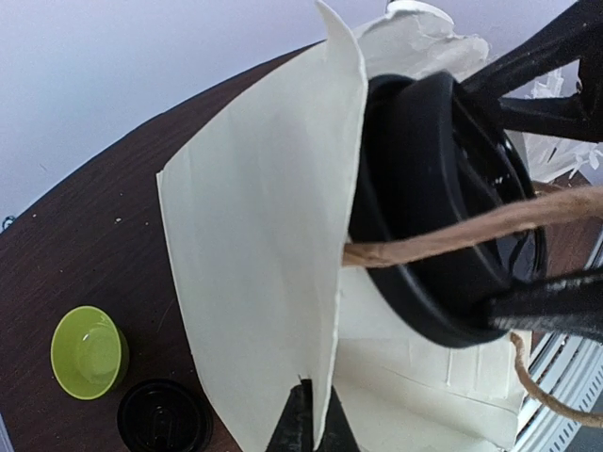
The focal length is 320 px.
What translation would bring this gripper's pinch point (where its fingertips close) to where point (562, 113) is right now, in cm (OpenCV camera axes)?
(10.1, -10.2, 0.0)

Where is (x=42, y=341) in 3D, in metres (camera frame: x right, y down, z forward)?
(-0.396, 0.157, 0.335)

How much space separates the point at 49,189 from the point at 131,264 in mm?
290

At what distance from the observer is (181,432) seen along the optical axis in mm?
254

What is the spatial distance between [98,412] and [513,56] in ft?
1.63

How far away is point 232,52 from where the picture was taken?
534mm

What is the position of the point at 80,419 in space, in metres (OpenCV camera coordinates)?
(-0.304, 0.243, 0.293)

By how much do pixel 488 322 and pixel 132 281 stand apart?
0.43 metres

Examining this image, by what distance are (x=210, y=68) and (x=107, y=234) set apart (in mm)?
360

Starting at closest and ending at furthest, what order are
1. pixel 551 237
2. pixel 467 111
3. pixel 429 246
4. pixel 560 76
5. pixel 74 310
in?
pixel 429 246
pixel 467 111
pixel 560 76
pixel 74 310
pixel 551 237

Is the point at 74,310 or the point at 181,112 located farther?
the point at 181,112

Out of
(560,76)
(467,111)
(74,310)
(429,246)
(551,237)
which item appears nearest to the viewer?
(429,246)

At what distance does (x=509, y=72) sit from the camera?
0.08 metres

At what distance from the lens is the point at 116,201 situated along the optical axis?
0.44 m

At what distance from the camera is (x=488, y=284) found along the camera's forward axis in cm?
6.1

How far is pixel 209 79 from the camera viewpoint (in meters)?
0.55

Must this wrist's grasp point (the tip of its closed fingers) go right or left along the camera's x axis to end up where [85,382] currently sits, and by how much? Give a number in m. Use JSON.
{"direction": "left", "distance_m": 0.281}

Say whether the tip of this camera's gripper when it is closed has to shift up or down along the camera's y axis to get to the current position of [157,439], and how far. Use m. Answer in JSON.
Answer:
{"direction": "down", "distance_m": 0.151}

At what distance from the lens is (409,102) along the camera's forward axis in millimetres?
69

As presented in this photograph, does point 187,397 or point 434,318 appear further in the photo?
point 187,397

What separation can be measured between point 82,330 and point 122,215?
187 millimetres

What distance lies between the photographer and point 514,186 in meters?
0.09

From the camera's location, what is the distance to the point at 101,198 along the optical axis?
0.44 m

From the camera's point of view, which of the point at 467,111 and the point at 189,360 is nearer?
the point at 467,111

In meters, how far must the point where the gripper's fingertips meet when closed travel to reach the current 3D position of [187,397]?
0.25

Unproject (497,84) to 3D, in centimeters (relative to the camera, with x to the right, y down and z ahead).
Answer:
(6.2, -5.1, 8.5)

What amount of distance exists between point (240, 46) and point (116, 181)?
1.132ft
